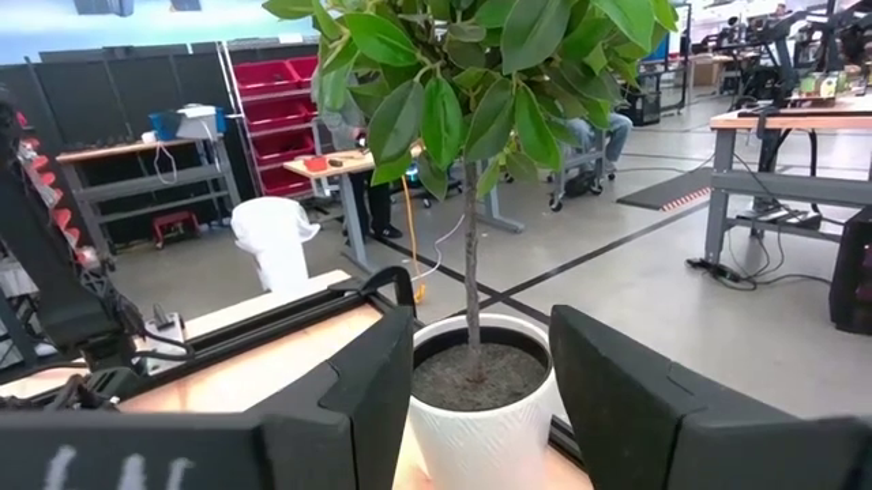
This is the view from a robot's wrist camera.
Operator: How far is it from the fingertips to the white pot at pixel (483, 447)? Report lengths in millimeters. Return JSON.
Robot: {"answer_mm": 228}
